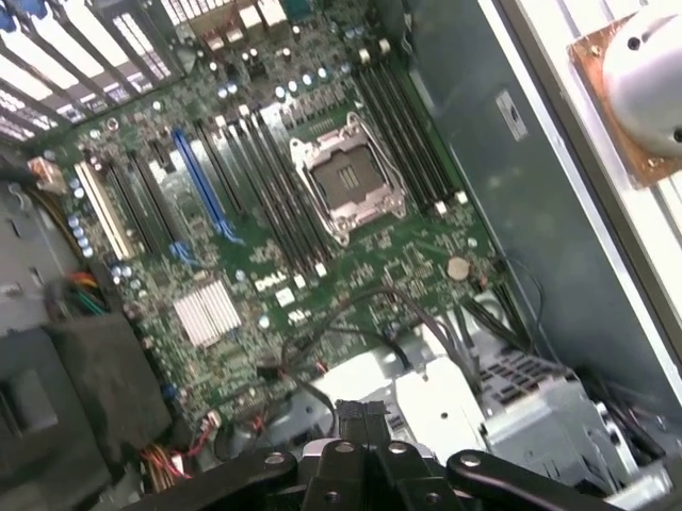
Q1. I need to know: is point x=572, y=95 over 26cm from the camera? Reply YES or NO.
A1. YES

Q2. I need to know: is the socket seen at x=346, y=176 over 68cm from the camera? Reply YES or NO.
A2. NO

Q3. I need to know: is point x=605, y=385 over 52cm from the camera? Reply YES or NO.
A3. NO

Q4. I need to know: is point x=563, y=451 over 52cm from the camera? Reply YES or NO.
A4. NO

Q5. I need to know: is point x=570, y=417 over 10cm from the camera? Reply YES or NO.
A5. YES

Q6. I need to know: is point x=654, y=153 over 20cm from the camera? Reply YES or NO.
A6. YES

